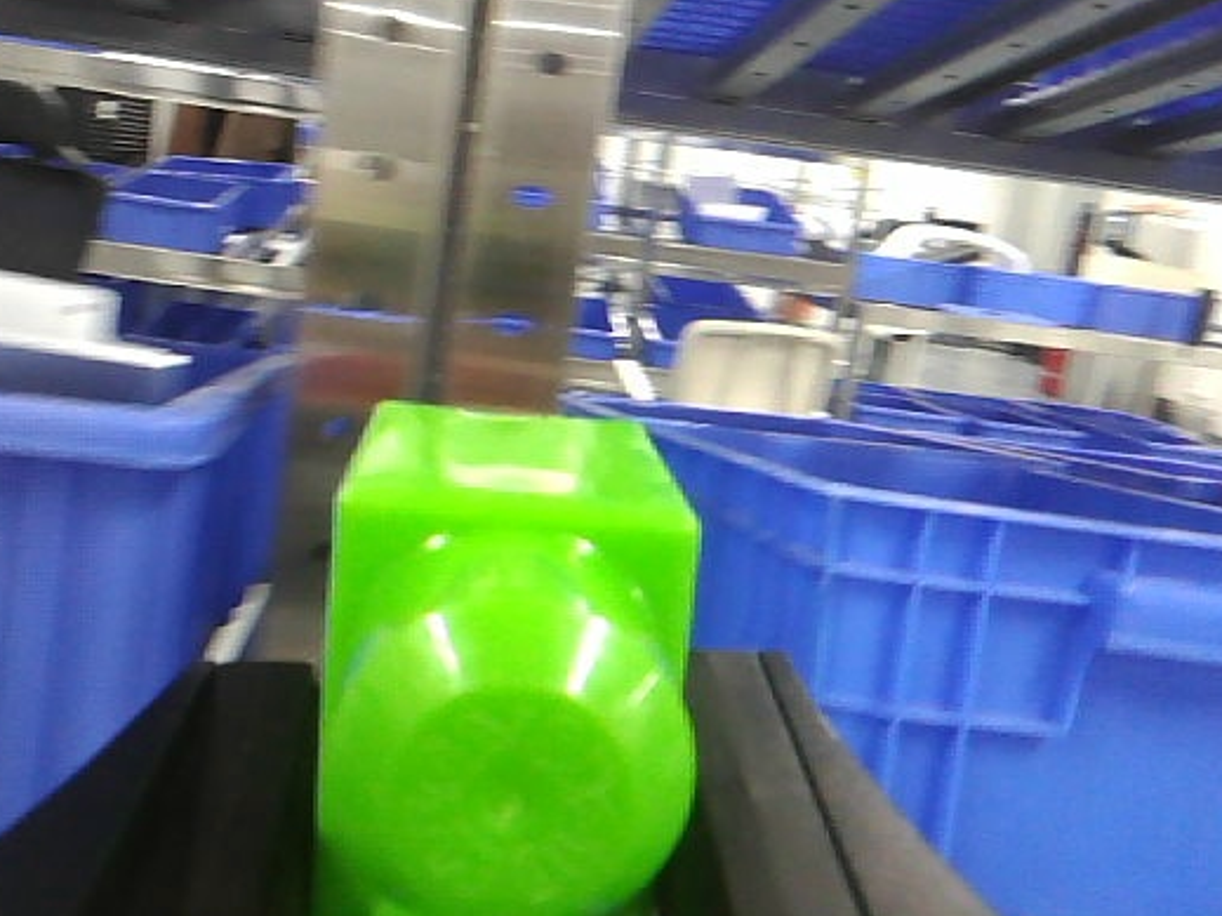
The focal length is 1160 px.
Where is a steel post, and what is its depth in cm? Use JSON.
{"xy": [472, 151], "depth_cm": 41.1}
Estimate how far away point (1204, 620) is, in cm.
39.2
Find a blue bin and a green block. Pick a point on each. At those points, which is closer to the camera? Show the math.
Blue bin: pixel (1, 573), depth: about 35.9 cm
Green block: pixel (514, 573), depth: about 8.7 cm
Depths: 8.7 < 35.9
Closer: green block
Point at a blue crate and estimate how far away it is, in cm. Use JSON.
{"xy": [964, 599], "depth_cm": 40.7}
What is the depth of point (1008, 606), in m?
0.407
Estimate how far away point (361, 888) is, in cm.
8.7
